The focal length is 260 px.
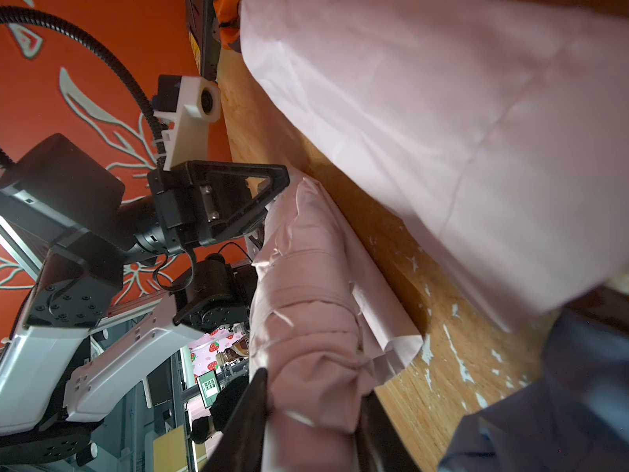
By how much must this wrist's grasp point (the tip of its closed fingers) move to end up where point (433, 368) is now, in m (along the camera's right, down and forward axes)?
(0.067, 0.020, 0.053)

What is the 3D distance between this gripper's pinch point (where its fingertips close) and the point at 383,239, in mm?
88

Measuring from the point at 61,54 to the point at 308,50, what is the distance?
0.542m

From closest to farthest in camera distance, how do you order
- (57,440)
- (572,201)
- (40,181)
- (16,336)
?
(572,201) → (40,181) → (16,336) → (57,440)

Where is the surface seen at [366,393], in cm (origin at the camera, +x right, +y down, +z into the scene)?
(1.6, 4.5, 8.2)

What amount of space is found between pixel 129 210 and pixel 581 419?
0.991 feet

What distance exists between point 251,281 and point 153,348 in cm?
14.4

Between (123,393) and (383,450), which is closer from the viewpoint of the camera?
(383,450)

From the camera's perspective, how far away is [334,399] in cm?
7.5

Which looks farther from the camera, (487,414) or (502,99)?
(487,414)

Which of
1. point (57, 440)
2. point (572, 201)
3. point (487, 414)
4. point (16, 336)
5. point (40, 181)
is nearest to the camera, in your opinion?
point (572, 201)

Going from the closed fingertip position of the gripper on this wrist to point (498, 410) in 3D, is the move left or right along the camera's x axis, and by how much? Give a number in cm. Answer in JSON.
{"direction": "right", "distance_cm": 6.3}

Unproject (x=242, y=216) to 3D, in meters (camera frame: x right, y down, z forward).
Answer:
(-0.057, -0.015, 0.207)

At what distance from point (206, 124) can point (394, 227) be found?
6.86 inches

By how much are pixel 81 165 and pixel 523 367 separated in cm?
30.9

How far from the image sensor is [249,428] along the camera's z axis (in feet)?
0.224

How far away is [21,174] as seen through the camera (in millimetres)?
183

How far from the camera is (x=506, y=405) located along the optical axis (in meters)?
0.091

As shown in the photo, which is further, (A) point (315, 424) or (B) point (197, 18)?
(B) point (197, 18)

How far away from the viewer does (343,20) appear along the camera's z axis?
8.0cm

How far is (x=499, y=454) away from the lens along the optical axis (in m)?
0.073

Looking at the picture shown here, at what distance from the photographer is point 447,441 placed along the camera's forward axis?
158 millimetres

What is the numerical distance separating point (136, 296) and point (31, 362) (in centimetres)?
44.6

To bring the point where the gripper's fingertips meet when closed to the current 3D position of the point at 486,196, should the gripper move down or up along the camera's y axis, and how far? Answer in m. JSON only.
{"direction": "up", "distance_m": 0.057}

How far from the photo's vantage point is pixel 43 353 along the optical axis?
274 millimetres

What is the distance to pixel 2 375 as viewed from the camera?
0.269m

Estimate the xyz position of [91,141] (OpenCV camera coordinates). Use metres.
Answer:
(-0.411, -0.162, 0.474)
